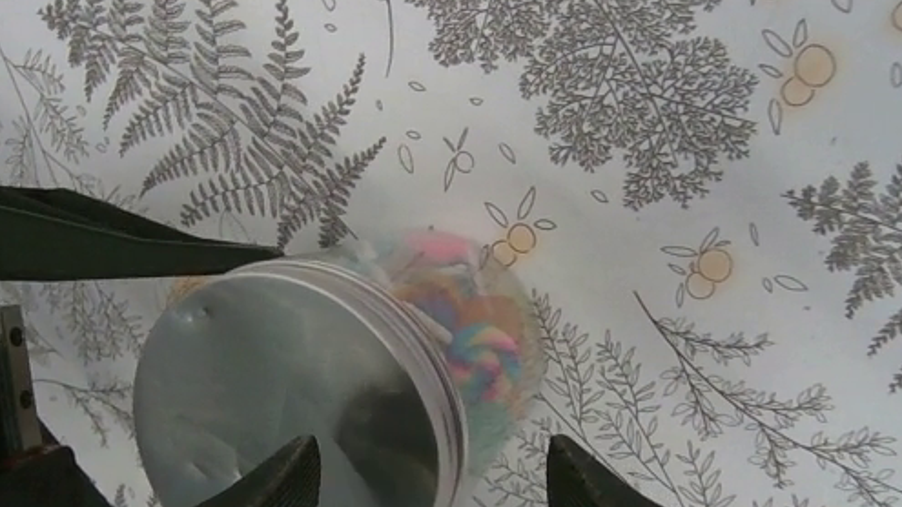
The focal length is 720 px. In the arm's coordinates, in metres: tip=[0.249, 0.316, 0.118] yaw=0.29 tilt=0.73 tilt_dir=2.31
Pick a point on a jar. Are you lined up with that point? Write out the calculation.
Jar: at (394, 349)
Going straight down, the gripper lands at: (437, 442)
Offset right in the image ≈ -0.010 m
Offset up in the image ≈ 0.020 m
Image right, in the arm's axes = (cos(yaw), sin(yaw)) = (cos(0.29), sin(0.29)) = (0.958, 0.286)
Image up, in the arm's axes = (-sin(yaw), cos(yaw)) = (-0.286, 0.958)
Move = offset right × image right + offset up × image up = -0.010 × (0.958, 0.286) + 0.020 × (-0.286, 0.958) = (-0.015, 0.016) m
Target = tip + move = (0.249, 0.316) + (-0.015, 0.016) = (0.234, 0.332) m
Distance to move = √((-0.015)² + 0.016²) = 0.022 m
Lined up (within 0.02 m)? 0.022 ≥ 0.02, so no
